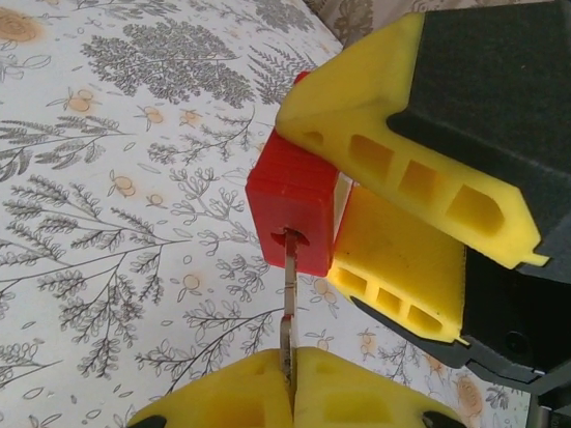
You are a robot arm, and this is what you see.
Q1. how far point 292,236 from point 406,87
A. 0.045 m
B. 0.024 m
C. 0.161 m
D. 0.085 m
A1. A. 0.045 m

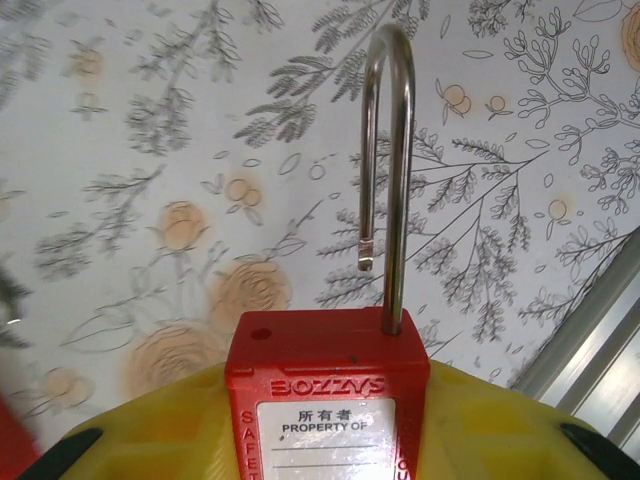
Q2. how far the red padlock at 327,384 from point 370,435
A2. 0.015 m

